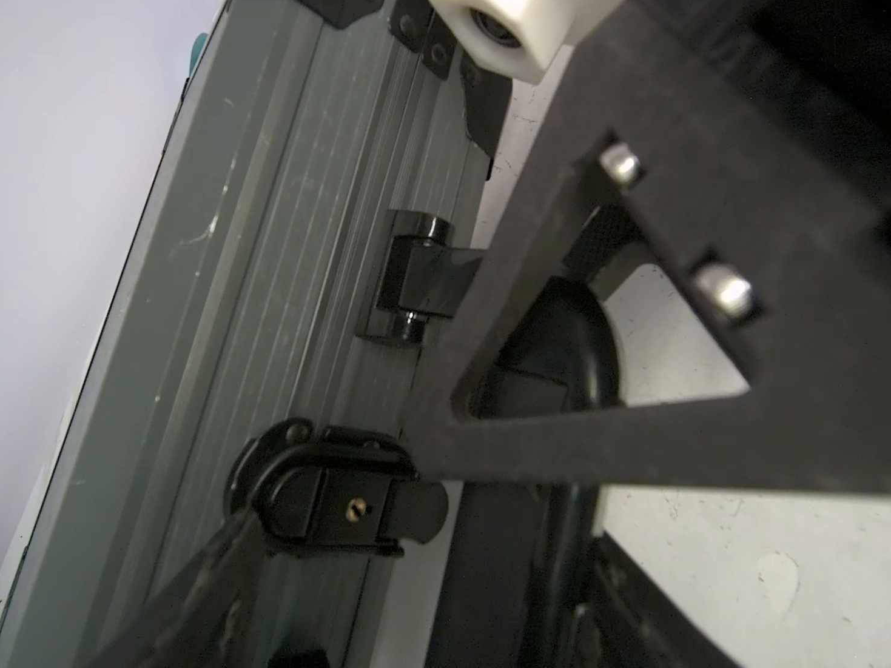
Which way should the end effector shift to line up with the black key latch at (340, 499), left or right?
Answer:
left
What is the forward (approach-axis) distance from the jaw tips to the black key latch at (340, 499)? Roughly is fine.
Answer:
1 centimetre
